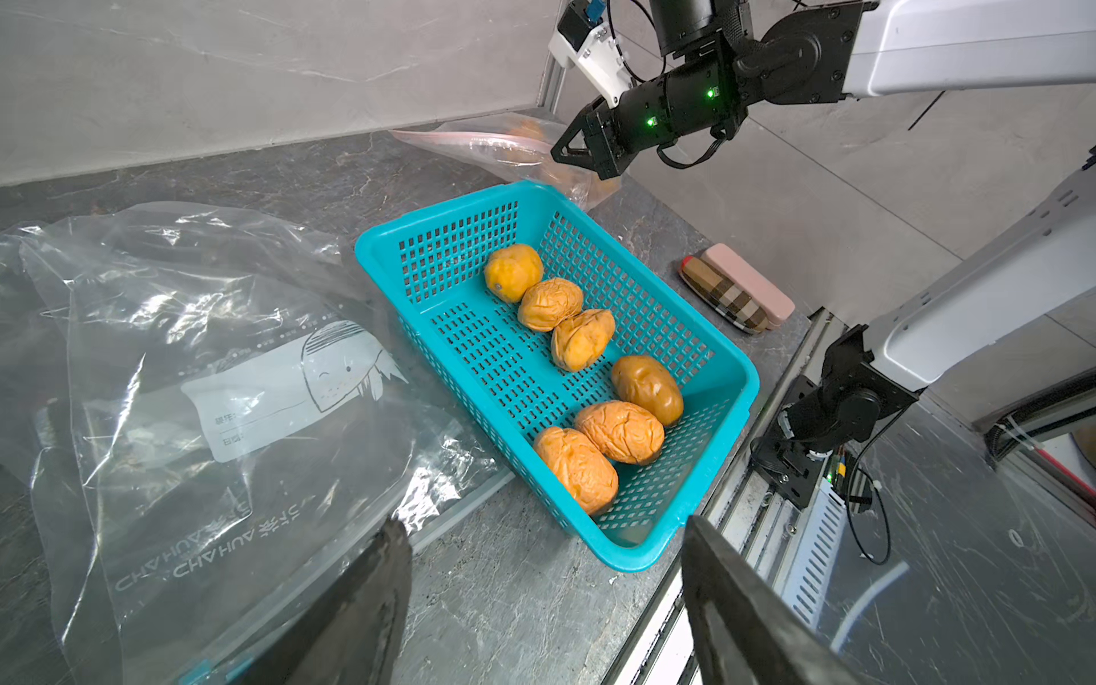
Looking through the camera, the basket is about 41.1 cm away.
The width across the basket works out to 35.7 cm.
